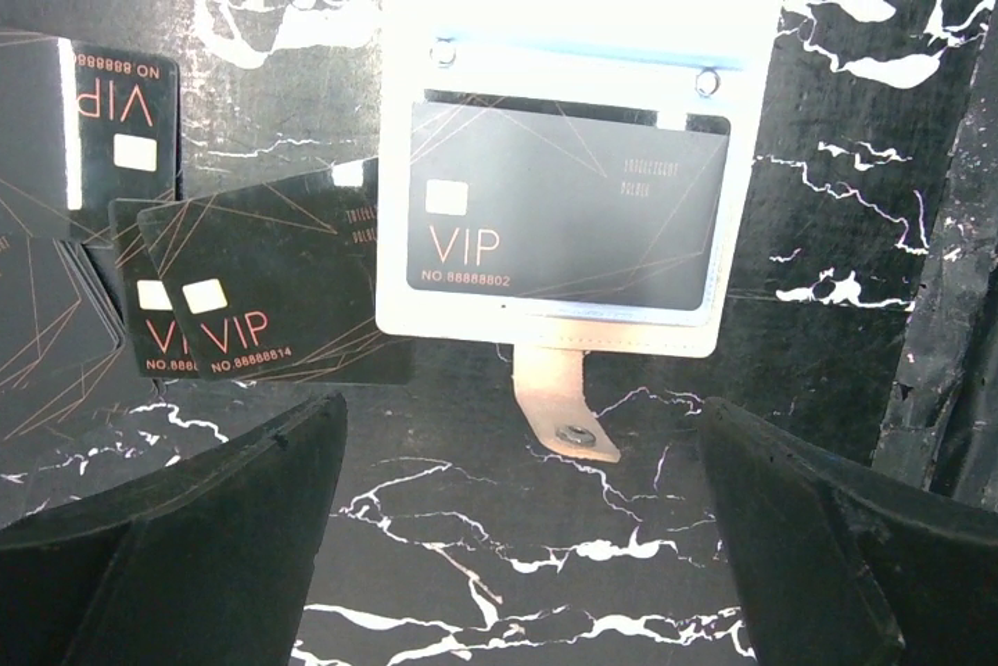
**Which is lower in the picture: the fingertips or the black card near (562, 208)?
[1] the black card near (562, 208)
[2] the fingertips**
[2] the fingertips

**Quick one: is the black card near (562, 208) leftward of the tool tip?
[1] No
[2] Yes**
[1] No

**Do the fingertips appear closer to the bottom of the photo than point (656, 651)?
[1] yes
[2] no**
[2] no

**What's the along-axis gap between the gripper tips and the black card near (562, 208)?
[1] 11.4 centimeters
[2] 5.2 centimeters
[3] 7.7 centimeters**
[2] 5.2 centimeters

